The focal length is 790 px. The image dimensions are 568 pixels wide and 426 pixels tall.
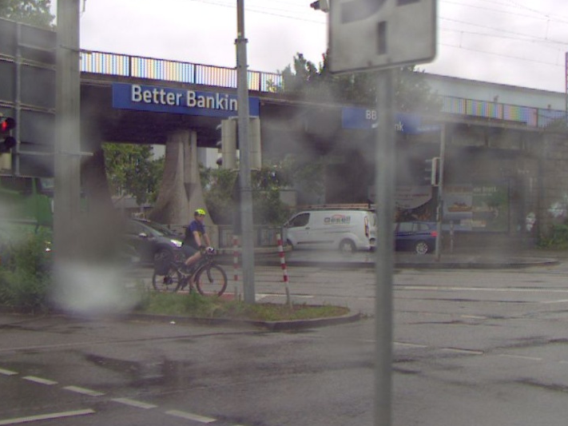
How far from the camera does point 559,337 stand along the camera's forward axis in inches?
396

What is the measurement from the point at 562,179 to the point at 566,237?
382 centimetres

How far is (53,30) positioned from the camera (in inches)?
533

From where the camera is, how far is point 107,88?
97.2 feet

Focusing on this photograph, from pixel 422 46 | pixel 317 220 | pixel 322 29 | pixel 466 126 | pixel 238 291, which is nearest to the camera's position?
pixel 422 46

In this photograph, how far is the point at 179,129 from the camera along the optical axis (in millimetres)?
31066

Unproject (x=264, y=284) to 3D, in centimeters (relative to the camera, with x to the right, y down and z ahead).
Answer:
(-37, 119, 1356)

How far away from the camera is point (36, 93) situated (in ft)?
44.5

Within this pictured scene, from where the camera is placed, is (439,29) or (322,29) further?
(322,29)

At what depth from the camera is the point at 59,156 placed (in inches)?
528

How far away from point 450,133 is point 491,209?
537 centimetres

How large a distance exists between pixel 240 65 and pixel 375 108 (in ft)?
35.1

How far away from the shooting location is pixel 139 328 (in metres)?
10.6

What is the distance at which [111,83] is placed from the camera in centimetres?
2843

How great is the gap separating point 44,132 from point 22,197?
5063 mm

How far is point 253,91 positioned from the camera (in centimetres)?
3249

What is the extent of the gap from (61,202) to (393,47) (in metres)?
11.7

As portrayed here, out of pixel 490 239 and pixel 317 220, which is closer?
pixel 317 220

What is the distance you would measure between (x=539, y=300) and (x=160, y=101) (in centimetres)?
1855

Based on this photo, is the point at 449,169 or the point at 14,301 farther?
the point at 449,169

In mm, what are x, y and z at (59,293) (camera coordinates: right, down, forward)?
(-3821, 1321, 13024)

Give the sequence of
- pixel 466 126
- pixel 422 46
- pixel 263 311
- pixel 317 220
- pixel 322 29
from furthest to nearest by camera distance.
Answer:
pixel 466 126
pixel 317 220
pixel 263 311
pixel 322 29
pixel 422 46

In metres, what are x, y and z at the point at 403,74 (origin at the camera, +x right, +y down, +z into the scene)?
(0.39, -0.44, 2.68)
